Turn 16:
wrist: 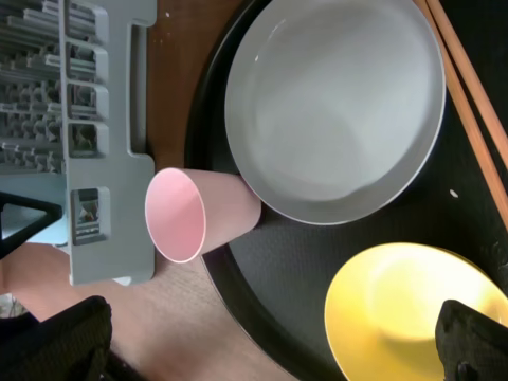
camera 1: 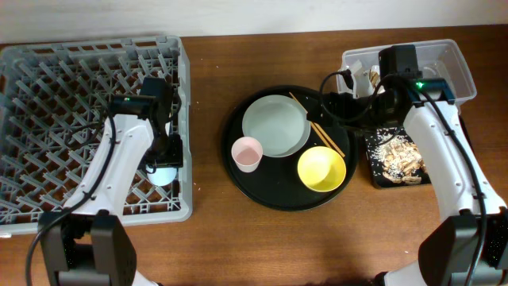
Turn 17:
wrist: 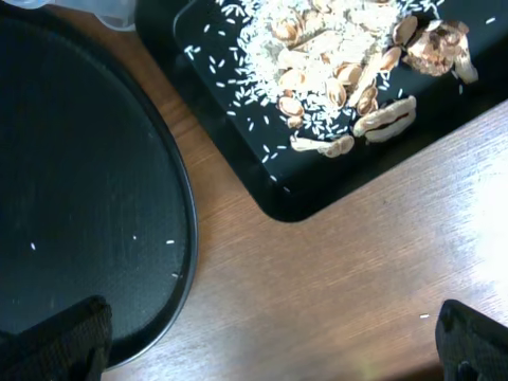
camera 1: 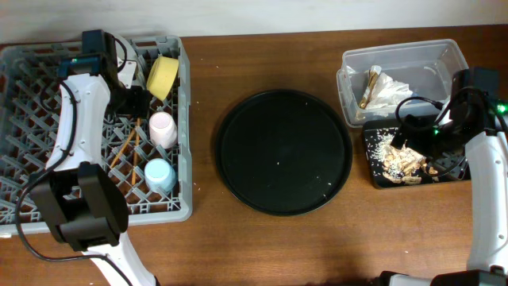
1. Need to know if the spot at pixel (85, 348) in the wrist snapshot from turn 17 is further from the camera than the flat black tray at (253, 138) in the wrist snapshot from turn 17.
No
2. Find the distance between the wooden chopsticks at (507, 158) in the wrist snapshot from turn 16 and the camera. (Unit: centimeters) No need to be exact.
20 cm
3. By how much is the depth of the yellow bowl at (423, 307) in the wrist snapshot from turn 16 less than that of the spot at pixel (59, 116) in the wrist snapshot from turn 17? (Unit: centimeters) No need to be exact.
6 cm
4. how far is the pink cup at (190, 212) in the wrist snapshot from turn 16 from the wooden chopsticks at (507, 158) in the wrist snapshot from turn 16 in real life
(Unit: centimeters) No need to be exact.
25 cm
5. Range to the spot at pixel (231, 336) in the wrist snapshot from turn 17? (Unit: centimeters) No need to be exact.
34 cm
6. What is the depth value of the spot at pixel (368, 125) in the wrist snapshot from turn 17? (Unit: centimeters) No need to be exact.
25 cm
